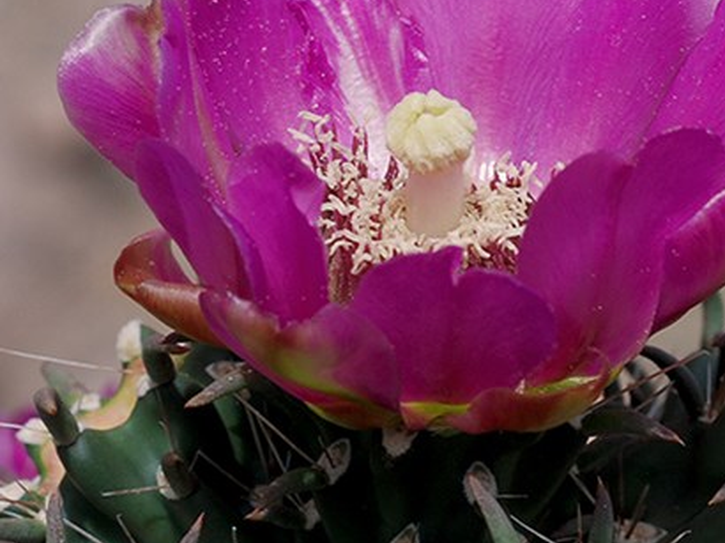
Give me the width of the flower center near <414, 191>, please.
19 mm
